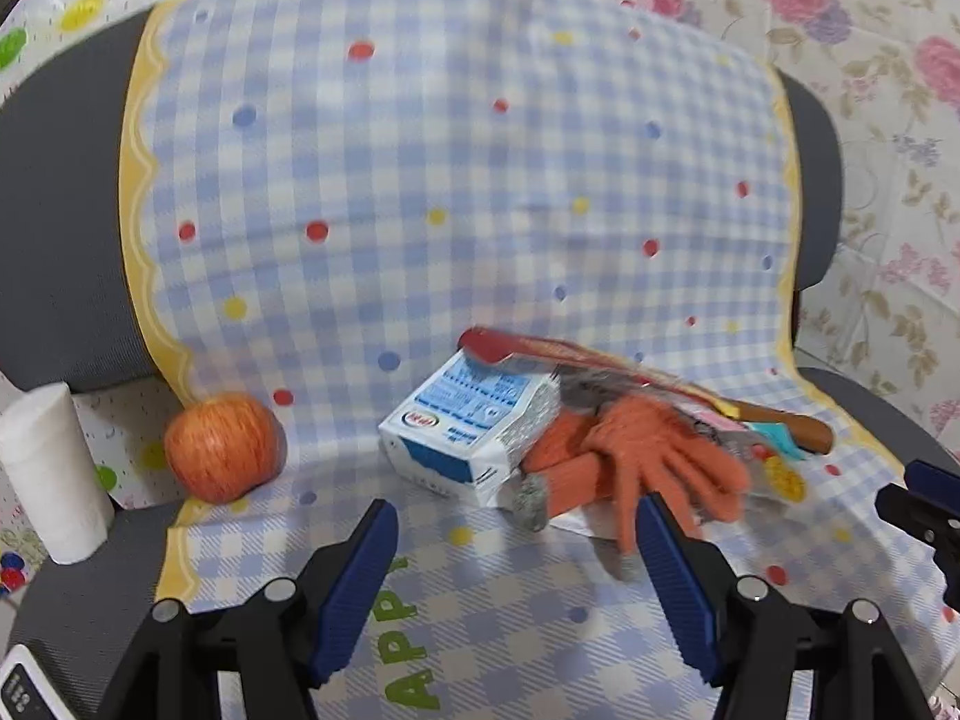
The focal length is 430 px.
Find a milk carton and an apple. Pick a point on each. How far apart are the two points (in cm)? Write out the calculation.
Milk carton: pixel (469, 431), depth: about 22.6 cm
Apple: pixel (223, 444), depth: about 20.8 cm
Difference across the image: about 14.9 cm
Depth difference = 22.6 - 20.8 = 1.8 cm
Distance = sqrt(difference across the image^2 + depth difference^2) = sqrt(14.9^2 + 1.8^2) = 15.0 cm
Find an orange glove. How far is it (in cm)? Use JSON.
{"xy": [640, 466], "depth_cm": 20.8}
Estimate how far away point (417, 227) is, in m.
0.232
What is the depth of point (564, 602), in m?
0.182
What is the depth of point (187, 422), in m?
0.202
